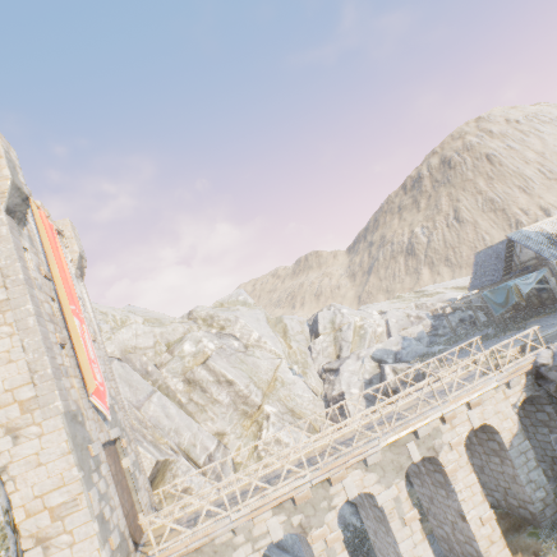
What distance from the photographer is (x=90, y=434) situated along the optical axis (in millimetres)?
13815

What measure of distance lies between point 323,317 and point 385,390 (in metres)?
12.5

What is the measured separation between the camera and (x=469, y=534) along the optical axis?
15865 millimetres

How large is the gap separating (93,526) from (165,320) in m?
26.6

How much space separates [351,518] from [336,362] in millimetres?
13040

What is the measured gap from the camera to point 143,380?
1074 inches

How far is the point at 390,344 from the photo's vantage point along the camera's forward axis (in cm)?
3633

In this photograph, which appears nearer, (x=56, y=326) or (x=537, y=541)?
(x=56, y=326)

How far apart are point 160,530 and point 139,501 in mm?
1507

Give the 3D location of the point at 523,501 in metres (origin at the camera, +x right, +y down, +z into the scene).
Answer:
(10.47, 9.53, 16.75)

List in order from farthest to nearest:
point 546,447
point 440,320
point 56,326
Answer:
point 440,320 → point 546,447 → point 56,326

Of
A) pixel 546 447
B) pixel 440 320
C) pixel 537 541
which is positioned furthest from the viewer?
pixel 440 320

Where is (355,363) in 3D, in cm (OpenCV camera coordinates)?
(683, 743, 3509)

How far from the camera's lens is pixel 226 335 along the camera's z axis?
121 ft

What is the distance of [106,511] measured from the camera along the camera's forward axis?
12.7m

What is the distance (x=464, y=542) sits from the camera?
16487mm

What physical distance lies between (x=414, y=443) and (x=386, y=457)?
1302mm

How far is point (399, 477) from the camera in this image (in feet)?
51.3

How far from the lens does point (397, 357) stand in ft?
113

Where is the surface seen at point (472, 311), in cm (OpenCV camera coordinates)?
(1943, 332, 3957)

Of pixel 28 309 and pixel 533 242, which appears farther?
pixel 533 242

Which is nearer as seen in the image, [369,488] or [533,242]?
[369,488]

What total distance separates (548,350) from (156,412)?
21815mm
